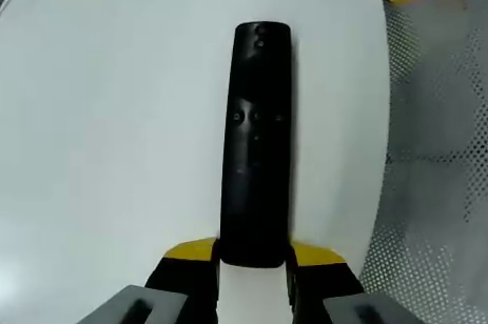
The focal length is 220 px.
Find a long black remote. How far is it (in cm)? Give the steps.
Location: (256, 164)
Edge pixels: (225, 144), (290, 145)
Apparent size = √((290 - 225)² + (145 - 144)²) = 65 px
Actual size ≈ 3.4 cm
Depth = focal length × actual size / apparent size = 220 × 3.4 / 65 = 11.5 cm
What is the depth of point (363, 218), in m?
0.121
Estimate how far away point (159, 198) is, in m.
0.129
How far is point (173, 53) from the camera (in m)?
0.149
